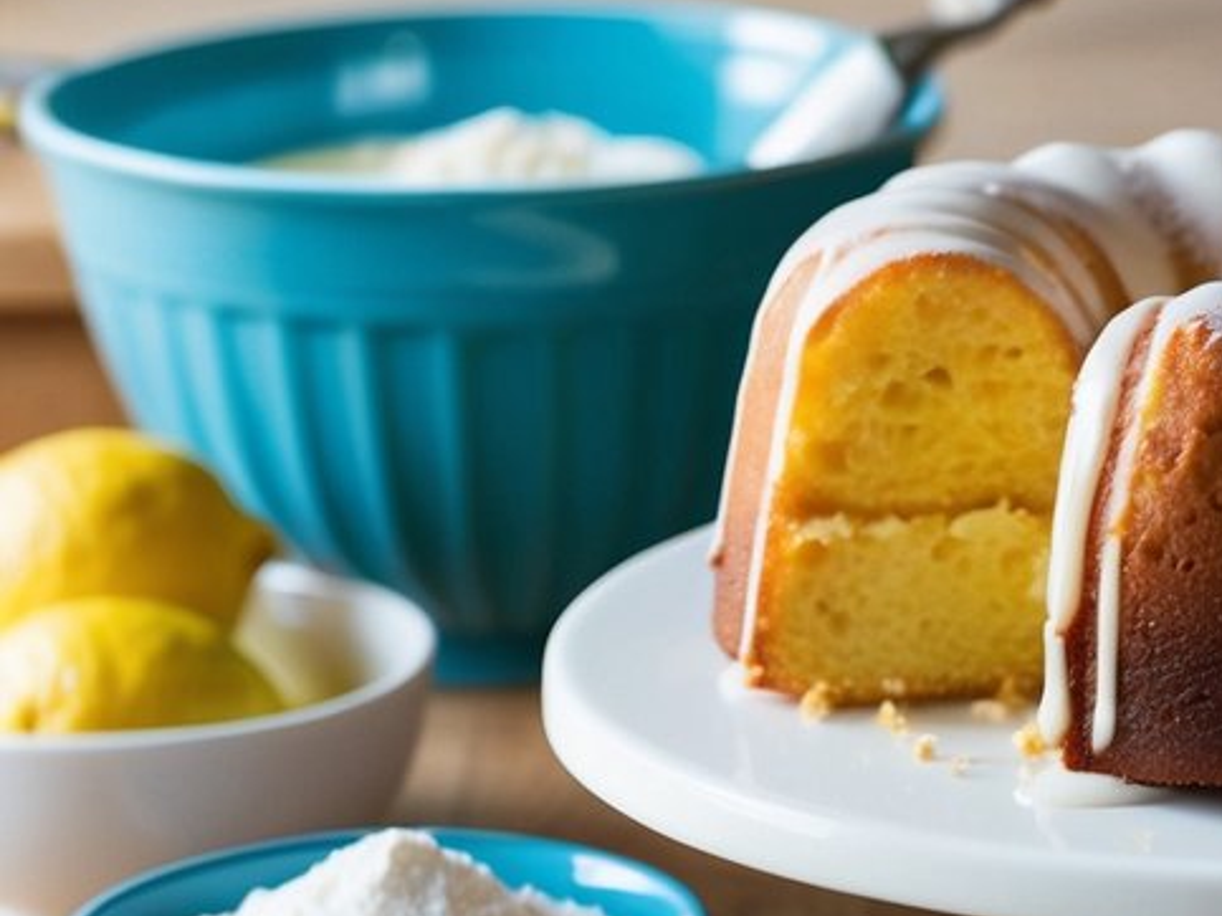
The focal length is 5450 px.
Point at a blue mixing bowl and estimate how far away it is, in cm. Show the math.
Pixel: (446, 297)
Edges: (77, 279), (914, 155)
Size in the image = sqrt((914 - 77)**2 + (279 - 155)**2) = 846 px
Actual size ~ 19.9 cm
Depth = focal length * actual size / size in the image = 5450 * 19.9 / 846 = 128.2 cm
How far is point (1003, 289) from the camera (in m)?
1.03
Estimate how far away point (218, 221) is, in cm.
126.8
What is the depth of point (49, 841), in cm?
112.3
